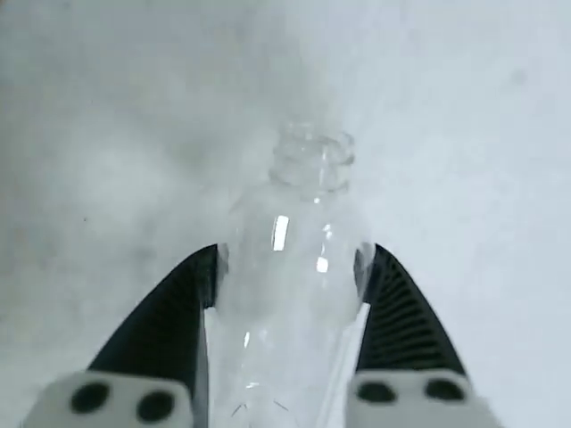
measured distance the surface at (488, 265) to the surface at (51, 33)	18.5 centimetres
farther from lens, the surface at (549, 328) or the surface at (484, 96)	The surface at (549, 328)
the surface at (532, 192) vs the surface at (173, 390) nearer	The surface at (173, 390)
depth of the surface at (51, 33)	13.1 centimetres
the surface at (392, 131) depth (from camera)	14.6 centimetres
